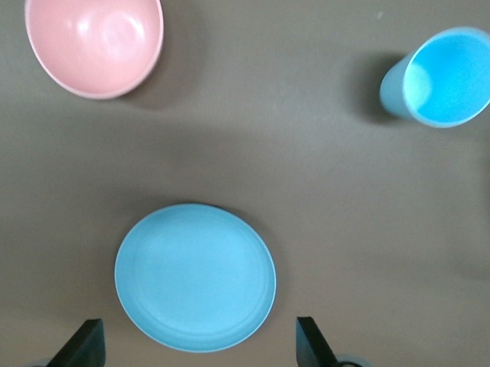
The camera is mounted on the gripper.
> Say whether the arm needs to shift left or right to align with the blue plate seen at (195, 277).
left
> Break down the path from the hand to the blue cup seen at (437, 77) into its three gripper-frame parts. Use millimeters. Digits only. Use signs: + is right and up and forward.
(+234, +169, +188)
> If we only count the gripper's forward direction, how far is the blue plate seen at (195, 277) from the fingertips? Use millimeters. Digits only.
254
